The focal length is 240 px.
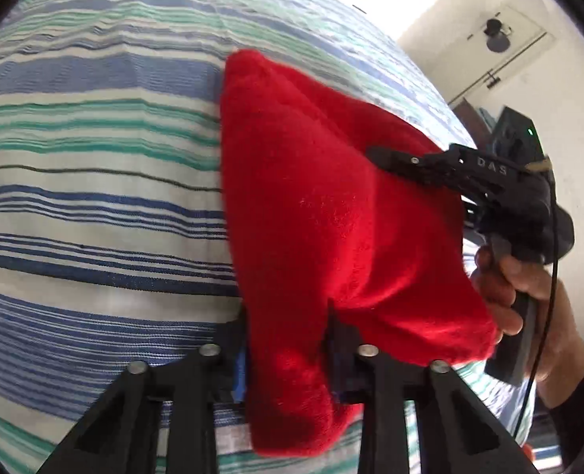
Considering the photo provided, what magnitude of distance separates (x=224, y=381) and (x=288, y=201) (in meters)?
0.08

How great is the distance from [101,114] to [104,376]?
6.51 inches

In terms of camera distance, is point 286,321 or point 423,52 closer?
point 286,321

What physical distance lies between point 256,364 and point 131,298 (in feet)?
0.21

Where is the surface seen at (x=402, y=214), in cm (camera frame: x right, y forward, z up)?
(7.7, 15.9, 1.6)

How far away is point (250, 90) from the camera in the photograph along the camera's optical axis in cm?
14.7

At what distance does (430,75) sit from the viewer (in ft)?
7.47

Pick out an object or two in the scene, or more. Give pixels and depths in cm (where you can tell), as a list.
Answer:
- red cloth [321,225]
- striped sheet [92,146]: 10.9 cm

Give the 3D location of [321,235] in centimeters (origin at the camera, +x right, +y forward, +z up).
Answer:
(1.3, 11.0, 0.1)

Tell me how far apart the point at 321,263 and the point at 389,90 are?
427 millimetres

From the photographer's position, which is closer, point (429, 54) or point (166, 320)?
point (166, 320)

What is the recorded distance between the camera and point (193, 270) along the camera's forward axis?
11.6cm

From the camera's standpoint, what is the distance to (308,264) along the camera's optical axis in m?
0.11

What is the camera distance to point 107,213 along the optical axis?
10.3cm

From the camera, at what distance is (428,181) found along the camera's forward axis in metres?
0.17

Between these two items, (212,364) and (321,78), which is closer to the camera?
(212,364)

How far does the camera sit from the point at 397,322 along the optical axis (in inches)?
5.49

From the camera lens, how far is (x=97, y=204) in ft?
0.33
